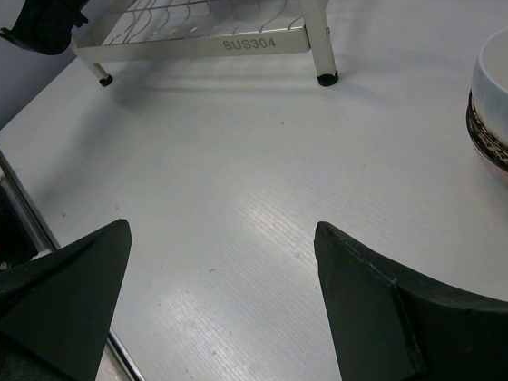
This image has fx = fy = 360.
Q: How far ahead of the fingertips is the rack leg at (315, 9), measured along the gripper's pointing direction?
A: Still 26.4 centimetres.
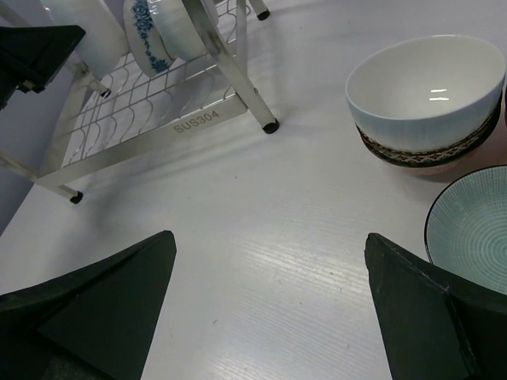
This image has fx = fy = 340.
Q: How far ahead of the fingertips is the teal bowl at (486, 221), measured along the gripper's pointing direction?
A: Still 7.6 centimetres.
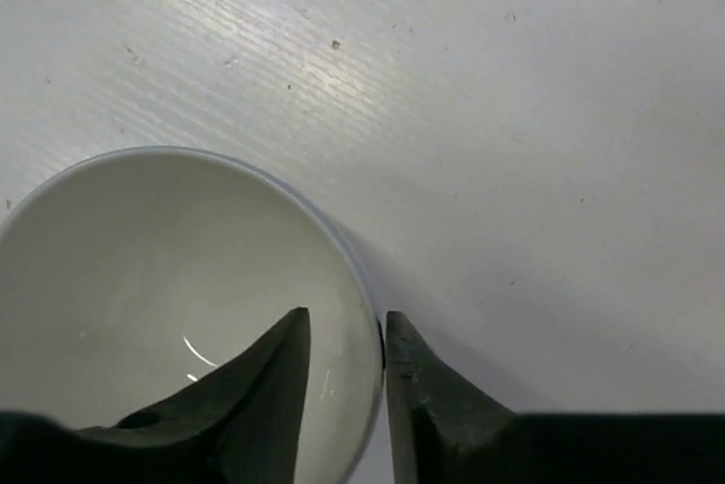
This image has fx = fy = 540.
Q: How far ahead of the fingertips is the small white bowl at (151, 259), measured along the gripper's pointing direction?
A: Still 3.4 centimetres.
